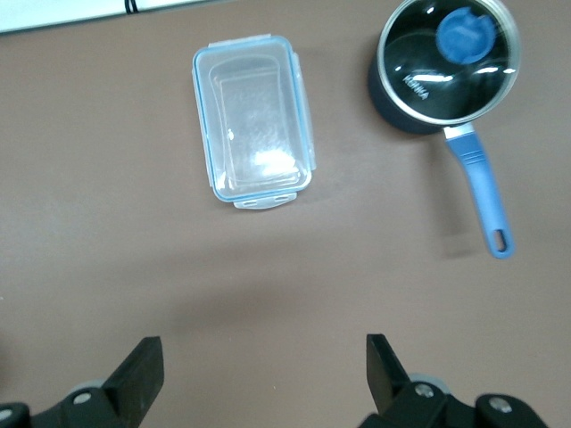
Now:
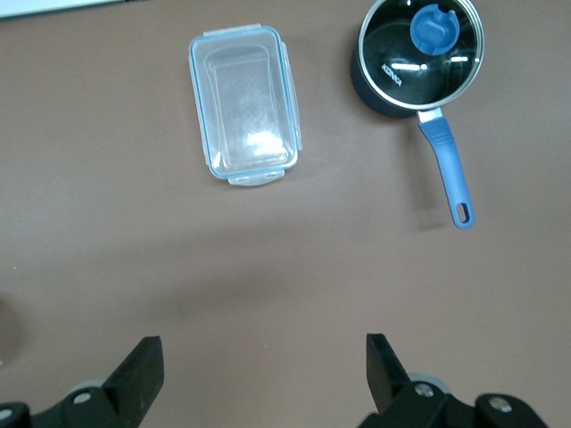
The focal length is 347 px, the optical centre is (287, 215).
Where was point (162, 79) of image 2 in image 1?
[165, 95]
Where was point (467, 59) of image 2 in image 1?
[497, 70]
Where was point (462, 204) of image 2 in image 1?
[499, 231]
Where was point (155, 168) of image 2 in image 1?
[155, 189]
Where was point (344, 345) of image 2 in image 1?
[363, 388]
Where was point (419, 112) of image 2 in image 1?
[446, 128]
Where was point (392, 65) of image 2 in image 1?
[415, 77]
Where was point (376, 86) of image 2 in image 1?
[398, 99]
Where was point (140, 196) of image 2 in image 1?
[139, 220]
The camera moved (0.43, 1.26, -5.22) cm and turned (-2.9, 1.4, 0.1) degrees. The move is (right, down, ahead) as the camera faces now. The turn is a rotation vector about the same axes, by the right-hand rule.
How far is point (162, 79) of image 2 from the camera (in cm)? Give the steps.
Same point in image 1: (165, 95)
Lens distortion: small
With the camera's turn undone = (165, 95) rotated by (2.9, -1.4, -0.1) degrees = (153, 74)
Parallax in x = 153 - 162 = -9 px, too small to triangulate
Estimated depth: about 55.4 cm
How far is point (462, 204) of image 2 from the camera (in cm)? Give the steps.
Same point in image 1: (499, 231)
Lens distortion: small
With the camera's turn undone = (499, 231) rotated by (2.9, -1.4, -0.1) degrees = (487, 213)
Parallax in x = 487 - 462 = 25 px
Pixels from centre = 487 - 287 = 200 px
Depth = (focal length * move right - pixels from centre * move ahead) / parallax = (347 * 0.43 - 200 * (-5.22)) / 25 = (149.21 - (-1044)) / 25 = 1193.21 / 25 = 47.7 cm
